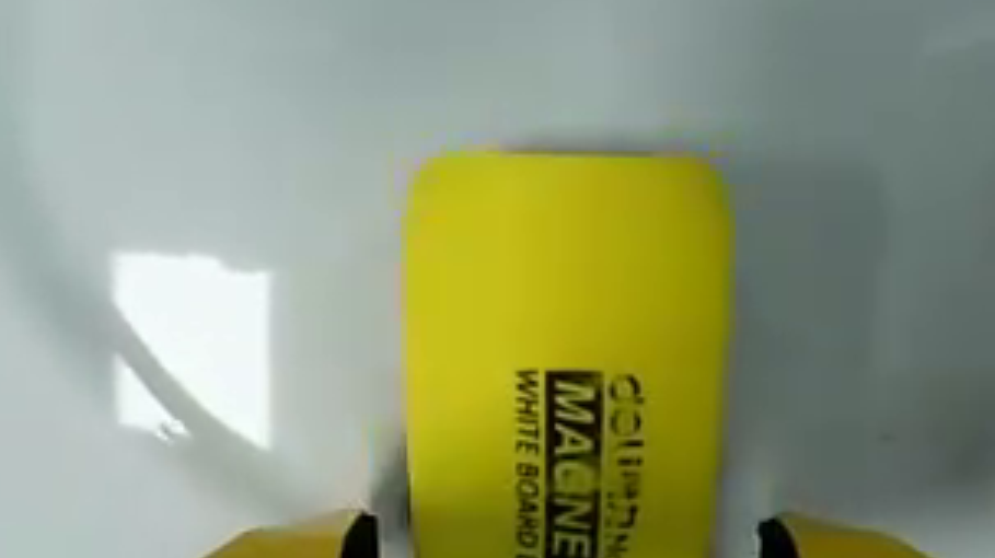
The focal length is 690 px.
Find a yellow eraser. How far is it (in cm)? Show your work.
Pixel: (569, 277)
Opposite edges: (408, 456), (717, 456)
Size in the image = 717 − 408 = 309 px
Physical size ≈ 4.8 cm
Distance = focal length × physical size / size in the image = 690 × 4.8 / 309 = 10.7 cm
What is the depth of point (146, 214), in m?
0.121
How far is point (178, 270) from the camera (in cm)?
12.2
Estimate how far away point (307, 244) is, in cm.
12.4
